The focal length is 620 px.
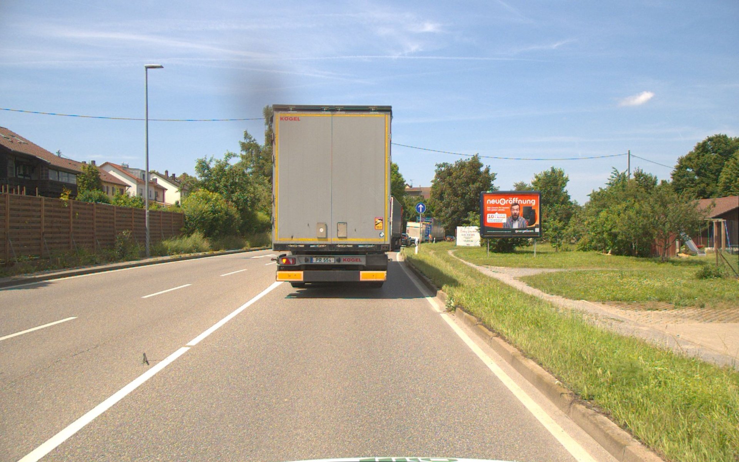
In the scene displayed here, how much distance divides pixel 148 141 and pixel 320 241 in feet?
56.6

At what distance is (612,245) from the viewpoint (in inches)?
1590

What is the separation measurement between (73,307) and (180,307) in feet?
6.34

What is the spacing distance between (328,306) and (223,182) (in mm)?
31725

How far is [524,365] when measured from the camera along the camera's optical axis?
6654 millimetres

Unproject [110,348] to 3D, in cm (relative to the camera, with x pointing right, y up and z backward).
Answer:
(-334, -145, -782)

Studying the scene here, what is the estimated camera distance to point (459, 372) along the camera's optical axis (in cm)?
664

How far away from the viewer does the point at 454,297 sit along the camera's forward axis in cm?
1163

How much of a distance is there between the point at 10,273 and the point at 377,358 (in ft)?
44.9

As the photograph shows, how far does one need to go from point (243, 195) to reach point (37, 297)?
3028 centimetres

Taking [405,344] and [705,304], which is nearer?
[405,344]

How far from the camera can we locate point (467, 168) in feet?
207

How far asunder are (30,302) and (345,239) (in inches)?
250

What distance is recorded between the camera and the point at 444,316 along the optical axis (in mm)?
10790

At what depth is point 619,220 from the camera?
1476 inches

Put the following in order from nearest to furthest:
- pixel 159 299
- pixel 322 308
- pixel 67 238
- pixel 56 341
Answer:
pixel 56 341
pixel 322 308
pixel 159 299
pixel 67 238

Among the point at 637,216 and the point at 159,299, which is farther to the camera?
the point at 637,216

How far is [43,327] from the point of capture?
930cm

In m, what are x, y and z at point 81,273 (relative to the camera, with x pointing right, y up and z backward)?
(-8.80, -1.33, -18.58)

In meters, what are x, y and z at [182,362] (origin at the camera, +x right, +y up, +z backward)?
(-2.18, -1.45, -7.03)

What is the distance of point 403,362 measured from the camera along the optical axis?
707 centimetres

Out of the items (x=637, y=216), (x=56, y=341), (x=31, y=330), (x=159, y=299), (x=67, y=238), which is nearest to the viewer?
(x=56, y=341)

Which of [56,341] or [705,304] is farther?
[705,304]
